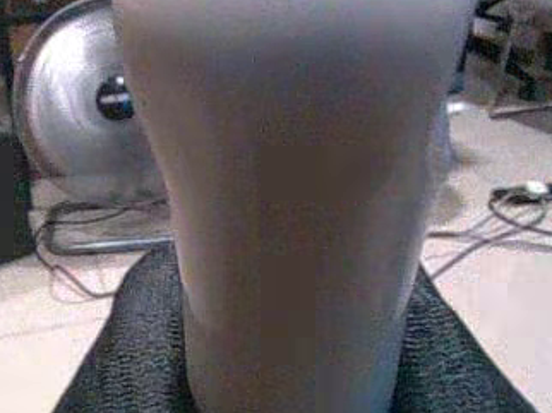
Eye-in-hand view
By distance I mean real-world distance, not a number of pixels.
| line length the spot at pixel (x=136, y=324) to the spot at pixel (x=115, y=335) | 0.3 cm |
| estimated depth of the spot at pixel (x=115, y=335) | 6.8 cm |
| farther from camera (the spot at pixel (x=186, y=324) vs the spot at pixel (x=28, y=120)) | The spot at pixel (x=28, y=120) |
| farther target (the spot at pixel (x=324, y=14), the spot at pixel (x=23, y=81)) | The spot at pixel (x=23, y=81) |
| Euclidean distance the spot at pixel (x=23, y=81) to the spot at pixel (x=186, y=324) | 135.6 cm |
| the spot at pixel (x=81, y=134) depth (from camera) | 132.7 cm |
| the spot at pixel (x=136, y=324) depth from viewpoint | 6.7 cm |
